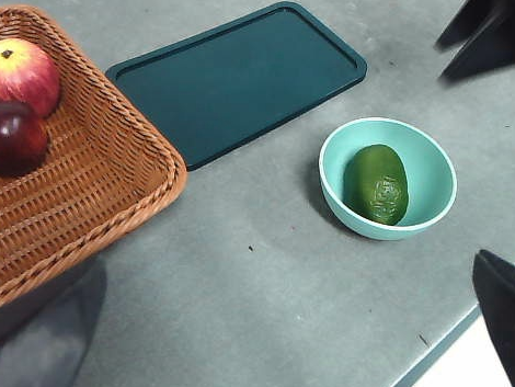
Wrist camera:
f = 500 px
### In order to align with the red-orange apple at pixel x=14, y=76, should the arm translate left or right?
left

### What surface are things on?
They are on a plain gray tabletop.

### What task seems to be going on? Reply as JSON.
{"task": "moving or sorting produce between containers"}

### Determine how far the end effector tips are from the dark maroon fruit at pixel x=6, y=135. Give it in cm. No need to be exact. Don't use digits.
thirty-six centimetres

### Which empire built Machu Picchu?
The Inca Empire

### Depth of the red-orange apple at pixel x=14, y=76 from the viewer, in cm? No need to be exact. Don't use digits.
forty-three centimetres

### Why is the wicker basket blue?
It isn't blue; it's brown.

